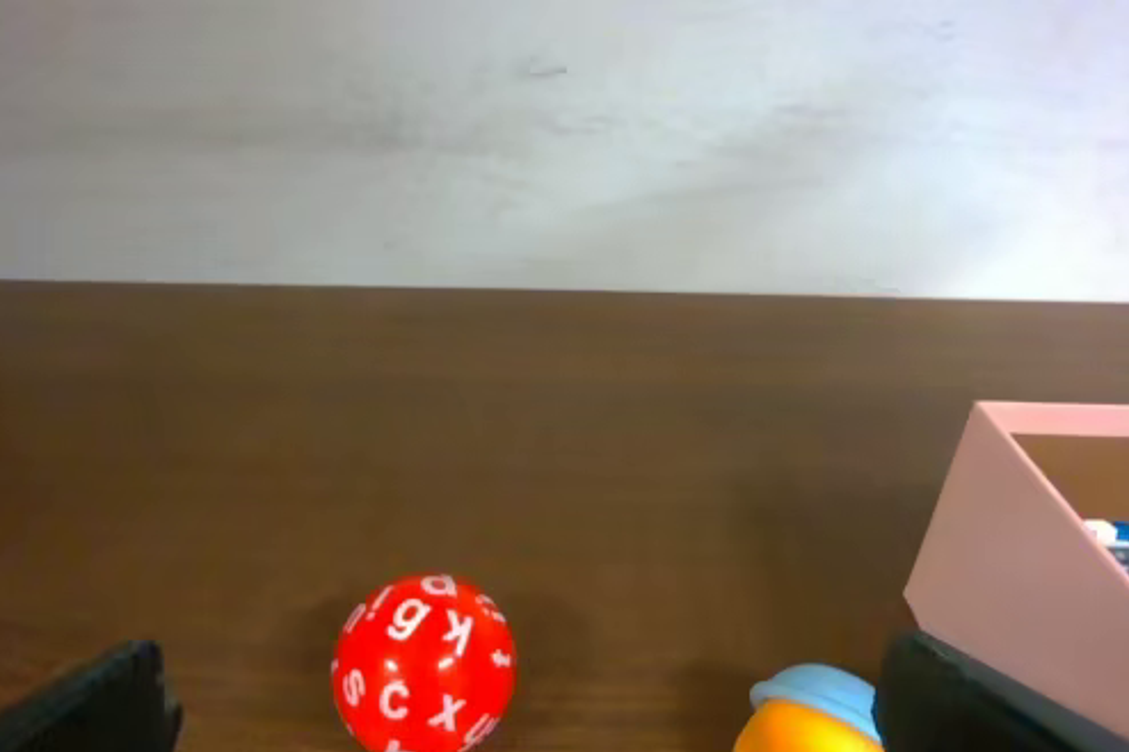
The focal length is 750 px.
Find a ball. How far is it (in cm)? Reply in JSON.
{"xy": [426, 648], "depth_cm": 23.9}
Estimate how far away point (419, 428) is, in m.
0.449
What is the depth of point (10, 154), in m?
0.605
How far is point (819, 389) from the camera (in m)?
0.484
